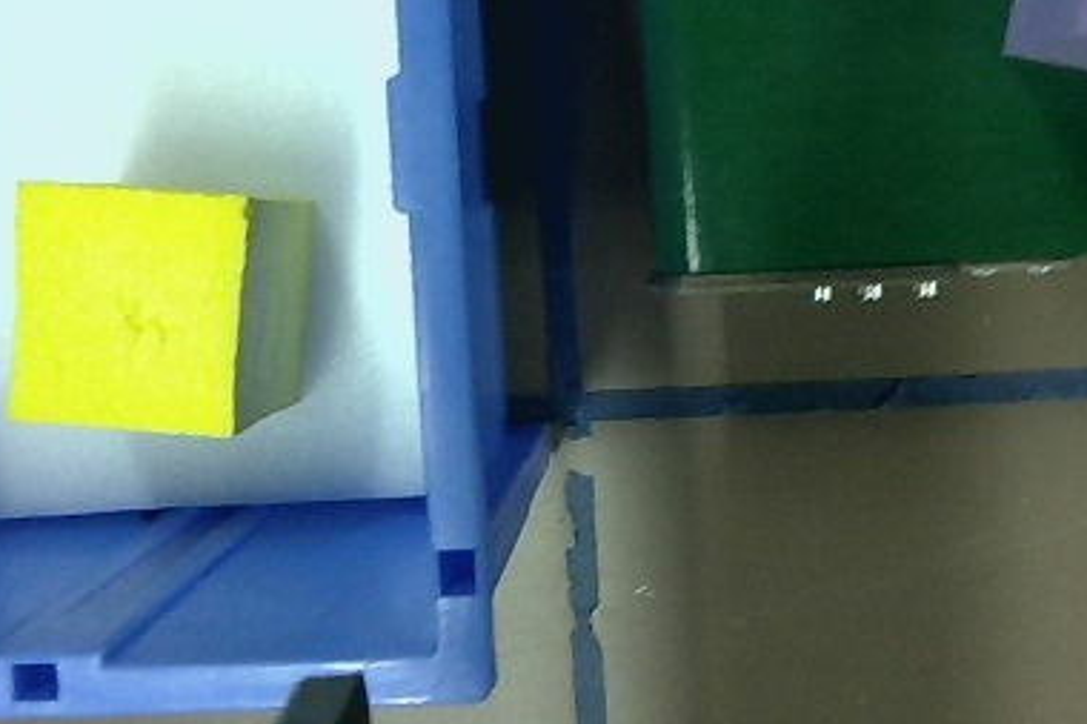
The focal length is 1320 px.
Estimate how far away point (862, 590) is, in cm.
42.9
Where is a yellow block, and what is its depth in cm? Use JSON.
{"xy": [161, 296], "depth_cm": 34.2}
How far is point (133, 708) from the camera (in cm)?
29.2
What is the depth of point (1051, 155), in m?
0.351
